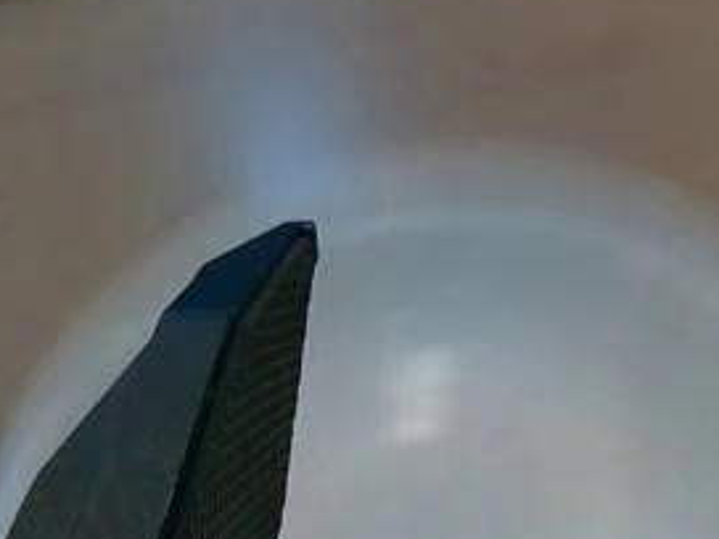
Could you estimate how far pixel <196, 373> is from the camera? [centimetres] Somewhere near 8.3 centimetres.
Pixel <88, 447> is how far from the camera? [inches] Roughly 3.1 inches from the viewpoint.
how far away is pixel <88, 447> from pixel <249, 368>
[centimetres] Approximately 1.5 centimetres.
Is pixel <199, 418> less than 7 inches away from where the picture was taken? Yes.
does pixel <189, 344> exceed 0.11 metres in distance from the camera No.
